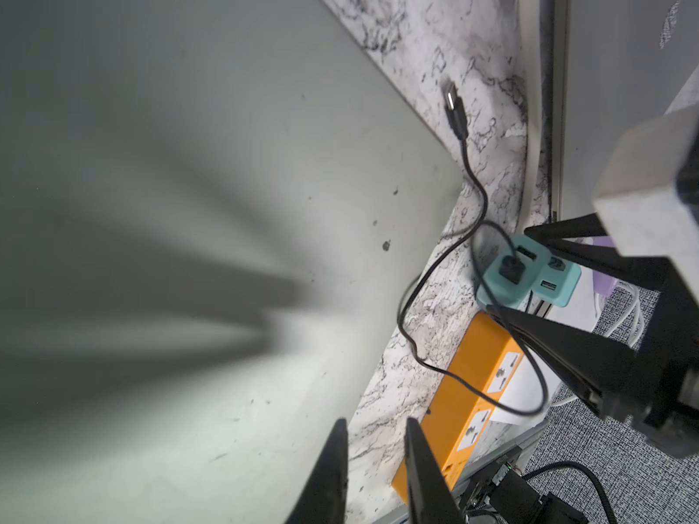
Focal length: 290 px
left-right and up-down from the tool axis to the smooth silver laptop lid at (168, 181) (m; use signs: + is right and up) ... -0.047, 0.074
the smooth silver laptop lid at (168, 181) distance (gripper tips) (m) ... 0.088
